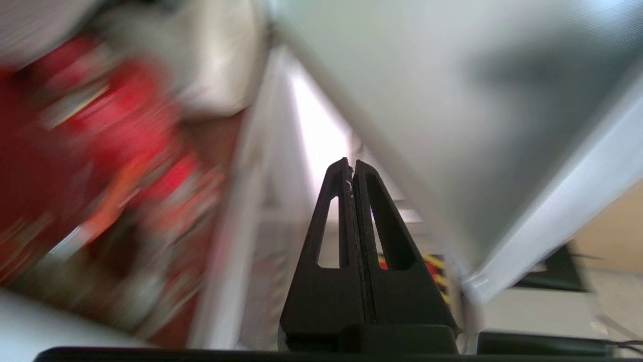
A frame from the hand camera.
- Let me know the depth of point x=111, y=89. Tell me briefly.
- Relative to the camera, point x=111, y=89 sits at a depth of 10.9 inches.
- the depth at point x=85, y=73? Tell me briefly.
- Point x=85, y=73 is at a depth of 10.6 inches.
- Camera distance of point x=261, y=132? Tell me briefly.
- In camera coordinates, point x=261, y=132 has a depth of 21.9 inches.
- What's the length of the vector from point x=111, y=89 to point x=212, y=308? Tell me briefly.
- The direct distance between point x=111, y=89 and point x=212, y=308 works out to 9.5 inches.
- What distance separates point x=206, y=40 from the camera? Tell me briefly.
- Seen from the camera, point x=206, y=40 lies at a depth of 16.7 inches.
